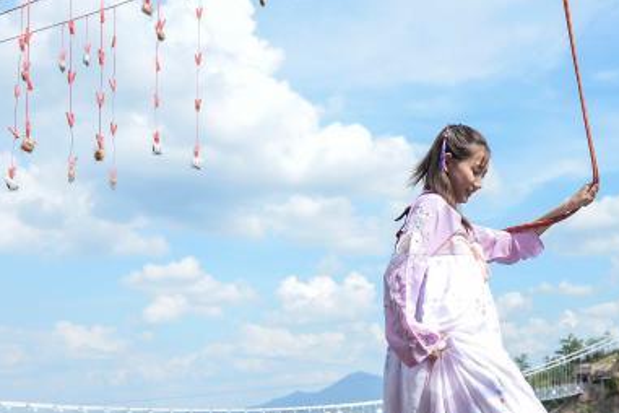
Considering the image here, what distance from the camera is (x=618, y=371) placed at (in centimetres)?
2148

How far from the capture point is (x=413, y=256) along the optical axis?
2.77m

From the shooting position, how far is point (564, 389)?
22253mm

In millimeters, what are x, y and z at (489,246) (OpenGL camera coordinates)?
(651, -142, -3072)

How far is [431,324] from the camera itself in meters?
2.63

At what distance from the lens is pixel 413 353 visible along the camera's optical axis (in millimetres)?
2578

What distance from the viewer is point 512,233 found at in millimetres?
3106

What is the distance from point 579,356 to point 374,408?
682cm

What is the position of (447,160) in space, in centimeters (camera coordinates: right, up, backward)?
(48, 16, -301)

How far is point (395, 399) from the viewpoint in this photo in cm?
271

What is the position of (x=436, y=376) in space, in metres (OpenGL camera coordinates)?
(0.39, -0.52, -2.59)

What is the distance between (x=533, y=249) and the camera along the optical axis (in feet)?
10.2

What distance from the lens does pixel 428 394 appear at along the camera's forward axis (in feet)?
8.48
